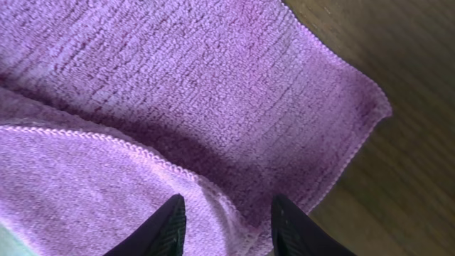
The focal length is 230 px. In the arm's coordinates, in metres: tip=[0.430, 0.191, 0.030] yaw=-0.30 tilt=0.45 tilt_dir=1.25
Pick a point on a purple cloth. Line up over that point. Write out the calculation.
Purple cloth: pixel (201, 81)
Going straight down, the gripper lands at: (224, 191)
Gap right in the picture: about -0.014 m
Gap up in the picture: about 0.062 m
Picture right, in the arm's axes = (cos(yaw), sin(yaw)) = (cos(-0.30), sin(-0.30)) = (0.955, -0.296)
Picture up, in the arm's axes = (-sin(yaw), cos(yaw)) = (0.296, 0.955)
Move = gap right * picture right + gap up * picture up = -0.014 * (0.955, -0.296) + 0.062 * (0.296, 0.955) = (0.005, 0.063) m
Target = tip + move = (0.430, 0.191) + (0.005, 0.063) = (0.435, 0.254) m
Distance to move = sqrt(0.005^2 + 0.063^2) = 0.063 m
Lined up already (within 0.02 m)? 0.063 >= 0.02, so no
